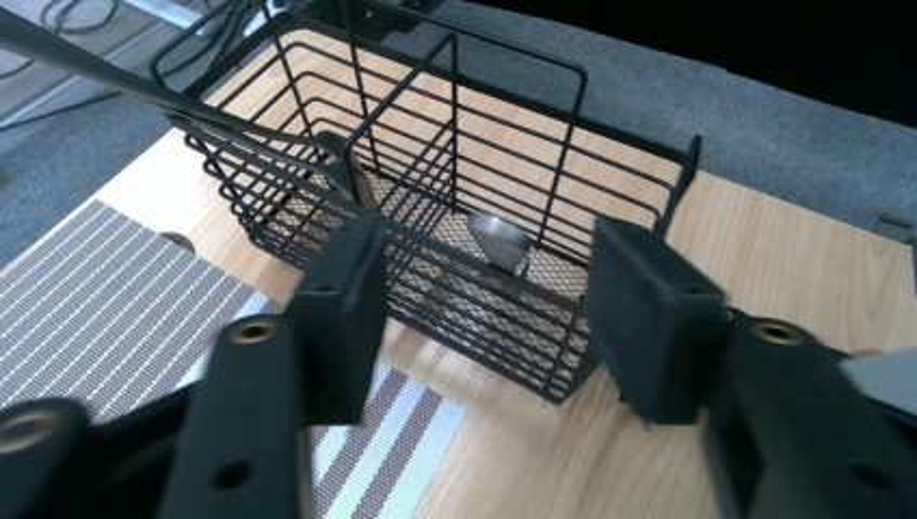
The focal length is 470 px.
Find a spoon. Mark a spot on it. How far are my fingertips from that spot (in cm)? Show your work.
Where the fingertips would meet: pixel (500, 268), depth ≈ 11.2 cm
Spoon: pixel (498, 241), depth ≈ 29.4 cm
Forward = object depth - fingertip depth = 29.4 - 11.2 = 18.2 cm
Right of the fingertips ≈ 1.5 cm
Down from the fingertips ≈ -1.4 cm
Distance = sqrt(forward^2 + right^2 + down^2) = sqrt(18.2^2 + 1.5^2 + (-1.4)^2) = 18.3 cm
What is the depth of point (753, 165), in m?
1.145
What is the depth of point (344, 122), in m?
0.360
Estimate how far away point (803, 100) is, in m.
1.249
